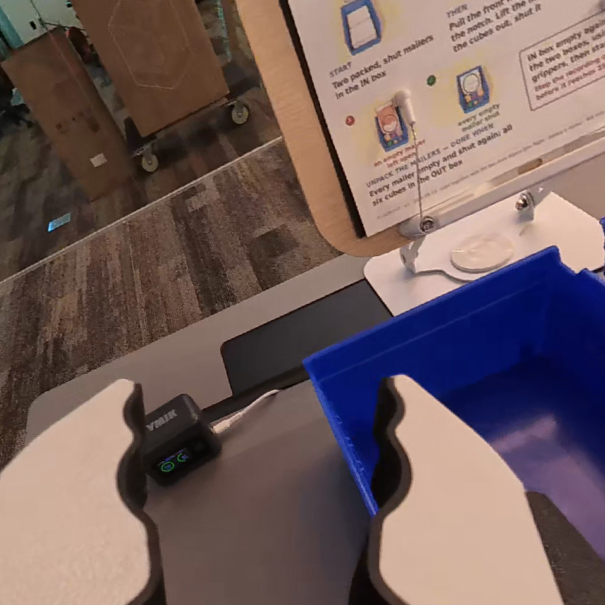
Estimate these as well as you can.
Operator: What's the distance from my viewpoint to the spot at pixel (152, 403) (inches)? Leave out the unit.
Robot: 22.5
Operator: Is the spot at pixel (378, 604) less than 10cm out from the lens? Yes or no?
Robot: yes
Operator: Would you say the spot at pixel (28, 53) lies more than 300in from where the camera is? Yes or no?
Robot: no
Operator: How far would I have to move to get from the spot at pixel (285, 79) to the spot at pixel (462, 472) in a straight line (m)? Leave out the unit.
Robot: 0.364
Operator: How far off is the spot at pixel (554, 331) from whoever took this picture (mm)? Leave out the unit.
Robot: 444
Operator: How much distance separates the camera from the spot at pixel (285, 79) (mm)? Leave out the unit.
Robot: 405
